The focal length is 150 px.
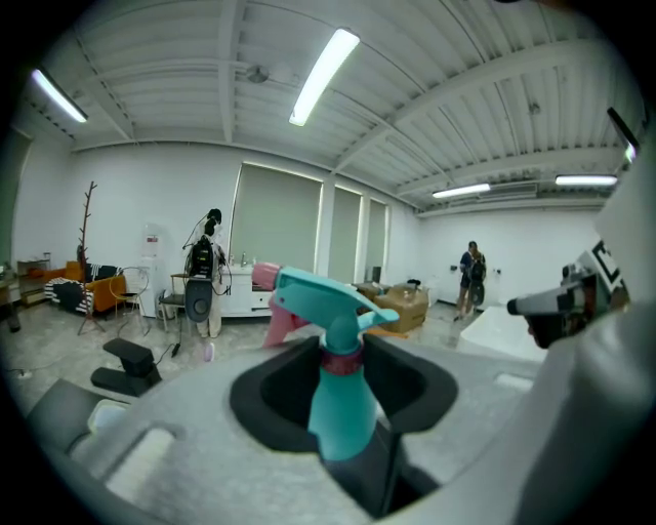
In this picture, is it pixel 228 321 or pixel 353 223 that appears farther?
pixel 353 223

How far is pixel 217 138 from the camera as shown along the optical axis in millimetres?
1630

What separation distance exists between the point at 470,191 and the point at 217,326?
178.83 inches

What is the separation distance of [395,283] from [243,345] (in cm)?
359.3

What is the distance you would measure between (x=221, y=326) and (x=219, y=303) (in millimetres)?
442

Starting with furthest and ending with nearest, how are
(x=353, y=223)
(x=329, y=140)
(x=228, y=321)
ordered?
(x=353, y=223) → (x=329, y=140) → (x=228, y=321)

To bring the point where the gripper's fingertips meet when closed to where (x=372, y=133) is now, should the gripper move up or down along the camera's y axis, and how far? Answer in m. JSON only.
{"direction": "up", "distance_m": 1.757}

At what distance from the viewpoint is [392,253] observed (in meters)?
3.764

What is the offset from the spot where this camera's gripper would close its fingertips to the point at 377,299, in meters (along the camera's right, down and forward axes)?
(0.683, 0.585, 2.250)

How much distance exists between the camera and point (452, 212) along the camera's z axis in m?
3.381

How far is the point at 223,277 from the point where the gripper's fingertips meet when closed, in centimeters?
207.5

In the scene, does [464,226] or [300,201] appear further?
[464,226]

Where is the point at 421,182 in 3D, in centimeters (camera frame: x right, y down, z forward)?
(183.2, -162.7, 278.9)

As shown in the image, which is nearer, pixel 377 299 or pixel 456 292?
pixel 377 299

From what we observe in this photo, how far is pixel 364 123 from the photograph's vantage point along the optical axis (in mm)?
1646

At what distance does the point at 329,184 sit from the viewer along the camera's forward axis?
2846 millimetres

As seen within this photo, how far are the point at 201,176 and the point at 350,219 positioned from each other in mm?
2811

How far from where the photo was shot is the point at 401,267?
3.976 meters

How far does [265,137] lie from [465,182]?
3832 mm

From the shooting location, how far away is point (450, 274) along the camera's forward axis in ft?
11.699

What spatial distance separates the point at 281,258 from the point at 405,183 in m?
3.111

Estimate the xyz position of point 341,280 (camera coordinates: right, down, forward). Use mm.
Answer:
(164, 434, 3205)

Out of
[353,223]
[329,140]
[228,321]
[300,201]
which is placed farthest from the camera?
[353,223]

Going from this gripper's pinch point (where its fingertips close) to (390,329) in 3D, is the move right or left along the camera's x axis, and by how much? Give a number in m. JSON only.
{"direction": "right", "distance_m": 0.825}

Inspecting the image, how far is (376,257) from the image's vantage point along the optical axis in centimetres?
365.6

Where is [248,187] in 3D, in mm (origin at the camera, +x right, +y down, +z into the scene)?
(-1397, -1189, 2210)

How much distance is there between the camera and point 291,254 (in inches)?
105.11
